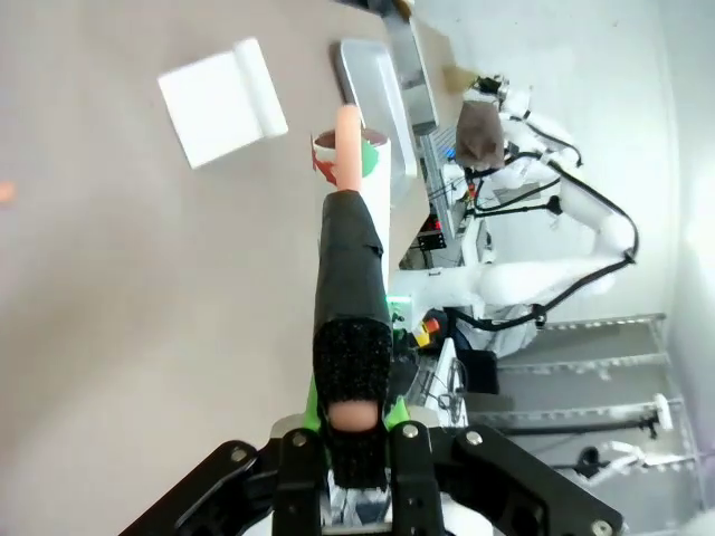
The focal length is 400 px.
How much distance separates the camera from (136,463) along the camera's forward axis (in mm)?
287

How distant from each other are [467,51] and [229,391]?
393.6 cm

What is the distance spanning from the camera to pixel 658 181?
3103 millimetres

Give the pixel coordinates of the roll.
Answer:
[378, 201]

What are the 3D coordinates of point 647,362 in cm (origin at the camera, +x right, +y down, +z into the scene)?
(281.2, 73.6, 329.4)

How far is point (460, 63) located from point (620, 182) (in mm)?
1940

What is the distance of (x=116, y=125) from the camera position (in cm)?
28.7

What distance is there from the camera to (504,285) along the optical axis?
3.194ft

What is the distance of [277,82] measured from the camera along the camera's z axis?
51.1 cm

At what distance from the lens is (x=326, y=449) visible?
11.5cm

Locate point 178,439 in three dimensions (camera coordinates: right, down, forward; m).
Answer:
(-0.176, 0.142, 0.333)

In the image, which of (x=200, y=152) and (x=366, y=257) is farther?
(x=200, y=152)

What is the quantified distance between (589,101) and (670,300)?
2251mm

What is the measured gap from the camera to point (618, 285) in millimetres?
3739

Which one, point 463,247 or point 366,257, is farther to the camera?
point 463,247

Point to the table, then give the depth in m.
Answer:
(135, 290), 0.309 m

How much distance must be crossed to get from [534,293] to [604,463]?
0.97 m

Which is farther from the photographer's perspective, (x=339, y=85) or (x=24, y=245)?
(x=339, y=85)

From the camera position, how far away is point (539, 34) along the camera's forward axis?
118.19 inches
